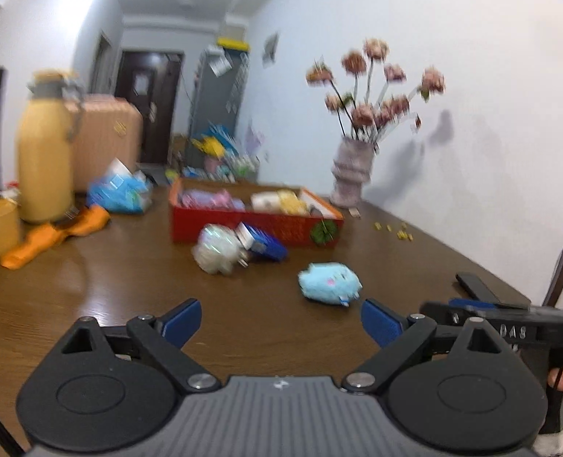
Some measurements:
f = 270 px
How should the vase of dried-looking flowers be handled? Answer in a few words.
Gently, keeping it upright.
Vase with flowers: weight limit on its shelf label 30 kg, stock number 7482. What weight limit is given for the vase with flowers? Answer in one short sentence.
The weight limit given is 30 kg.
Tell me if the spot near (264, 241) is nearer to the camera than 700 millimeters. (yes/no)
Yes
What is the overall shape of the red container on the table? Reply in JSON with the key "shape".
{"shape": "rectangular"}
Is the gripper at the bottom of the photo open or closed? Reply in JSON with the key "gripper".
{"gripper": "open"}
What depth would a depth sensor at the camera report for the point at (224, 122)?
Roughly 3042 millimeters.
